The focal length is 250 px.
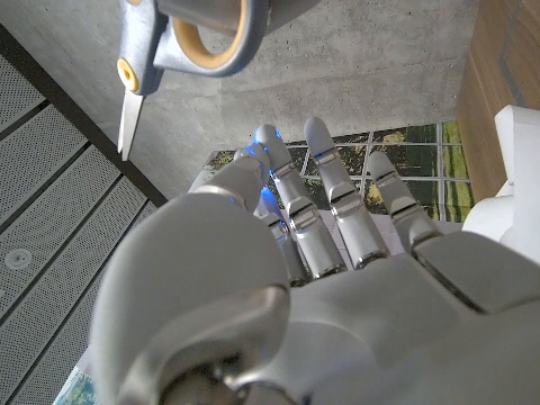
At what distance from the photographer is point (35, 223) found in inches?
45.00

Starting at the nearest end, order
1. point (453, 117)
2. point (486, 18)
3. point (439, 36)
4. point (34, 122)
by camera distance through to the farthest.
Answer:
point (486, 18), point (439, 36), point (453, 117), point (34, 122)

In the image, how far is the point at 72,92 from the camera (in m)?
1.20

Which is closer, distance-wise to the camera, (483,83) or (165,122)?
(483,83)

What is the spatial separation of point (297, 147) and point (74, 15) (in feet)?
2.71

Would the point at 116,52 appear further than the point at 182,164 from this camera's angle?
No

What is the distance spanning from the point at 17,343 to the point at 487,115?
1.71 metres

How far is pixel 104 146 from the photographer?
53.36 inches

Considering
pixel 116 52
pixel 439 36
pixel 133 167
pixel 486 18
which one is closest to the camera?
pixel 486 18

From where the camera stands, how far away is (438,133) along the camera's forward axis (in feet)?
2.35

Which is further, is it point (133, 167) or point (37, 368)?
point (133, 167)

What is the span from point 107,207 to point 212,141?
25.89 inches

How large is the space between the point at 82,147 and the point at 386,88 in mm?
1332

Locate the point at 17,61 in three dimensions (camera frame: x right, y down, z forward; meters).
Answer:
(-0.940, -0.487, 1.084)

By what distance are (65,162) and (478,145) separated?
5.037ft

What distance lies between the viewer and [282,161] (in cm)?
14.5

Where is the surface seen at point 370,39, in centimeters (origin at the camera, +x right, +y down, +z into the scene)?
(28.1, -41.3, 67.4)

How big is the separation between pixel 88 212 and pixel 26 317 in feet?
1.44

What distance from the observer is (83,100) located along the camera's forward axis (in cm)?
121.9

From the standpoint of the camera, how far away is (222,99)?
98.4 centimetres

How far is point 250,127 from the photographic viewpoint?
1.04 meters

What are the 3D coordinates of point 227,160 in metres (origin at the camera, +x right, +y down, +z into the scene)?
(-0.158, -0.150, 1.009)

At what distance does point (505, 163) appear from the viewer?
0.30m
